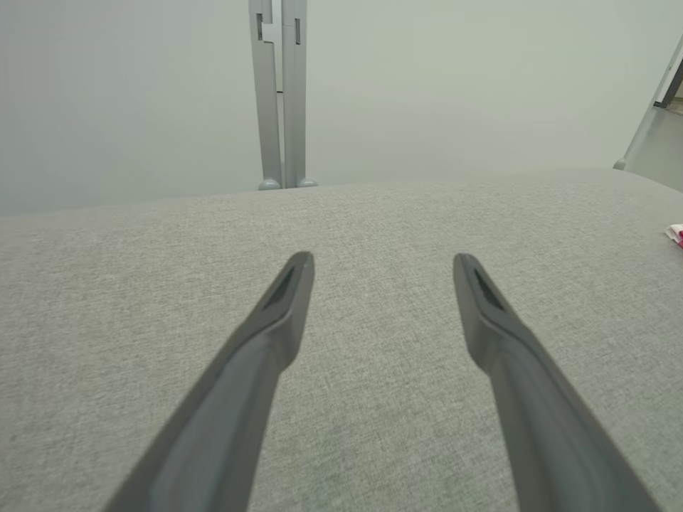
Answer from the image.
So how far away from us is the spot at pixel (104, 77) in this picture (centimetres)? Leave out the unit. 49
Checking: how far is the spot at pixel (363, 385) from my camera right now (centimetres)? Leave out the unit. 17
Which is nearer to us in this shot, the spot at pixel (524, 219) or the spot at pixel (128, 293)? spot at pixel (128, 293)
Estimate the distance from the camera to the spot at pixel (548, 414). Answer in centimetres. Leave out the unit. 6
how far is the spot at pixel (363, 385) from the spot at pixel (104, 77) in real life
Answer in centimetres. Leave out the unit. 56
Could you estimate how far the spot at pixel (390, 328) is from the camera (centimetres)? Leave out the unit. 20
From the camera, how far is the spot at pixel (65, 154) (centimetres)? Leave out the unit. 53
